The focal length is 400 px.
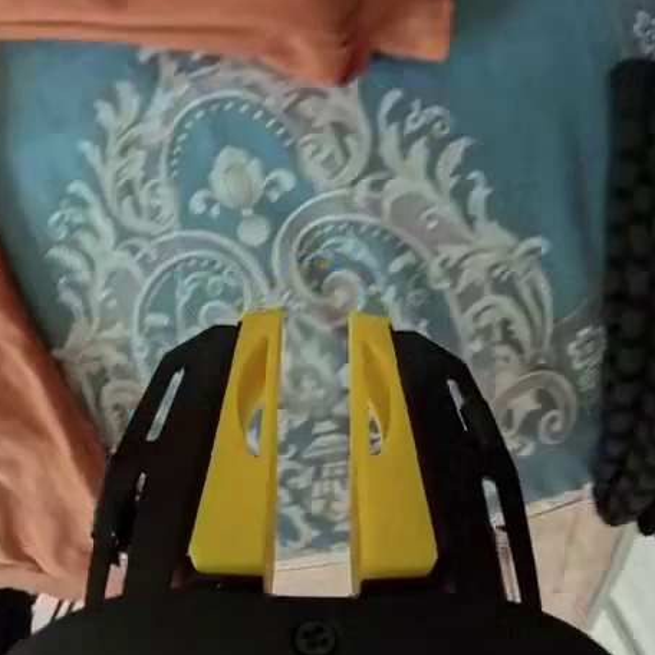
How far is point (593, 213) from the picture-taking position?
290 millimetres

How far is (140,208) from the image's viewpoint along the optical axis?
0.276 meters

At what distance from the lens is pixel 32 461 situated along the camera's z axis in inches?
13.92

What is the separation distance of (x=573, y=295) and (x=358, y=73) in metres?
0.251

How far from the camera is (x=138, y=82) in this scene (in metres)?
0.243

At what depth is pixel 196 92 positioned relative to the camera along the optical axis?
249 millimetres

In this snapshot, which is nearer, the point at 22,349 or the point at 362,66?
the point at 362,66

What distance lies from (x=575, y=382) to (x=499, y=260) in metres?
0.151

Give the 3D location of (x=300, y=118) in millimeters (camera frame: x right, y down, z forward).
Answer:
(-18, -145, 260)

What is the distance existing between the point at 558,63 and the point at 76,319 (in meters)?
0.447

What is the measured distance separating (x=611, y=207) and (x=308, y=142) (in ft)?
0.822

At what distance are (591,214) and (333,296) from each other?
0.228 meters

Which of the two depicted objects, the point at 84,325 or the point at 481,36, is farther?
the point at 84,325

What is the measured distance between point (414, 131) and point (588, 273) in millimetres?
193

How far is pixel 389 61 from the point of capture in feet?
0.812

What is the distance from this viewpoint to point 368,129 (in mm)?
264

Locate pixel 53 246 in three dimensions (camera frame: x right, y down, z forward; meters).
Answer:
(-0.225, -0.067, 0.283)

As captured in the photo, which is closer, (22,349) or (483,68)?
(483,68)

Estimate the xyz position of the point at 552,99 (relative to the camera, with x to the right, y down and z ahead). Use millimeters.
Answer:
(176, -176, 258)

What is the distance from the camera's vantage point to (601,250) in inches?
11.84

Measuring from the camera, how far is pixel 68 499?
1.210 feet
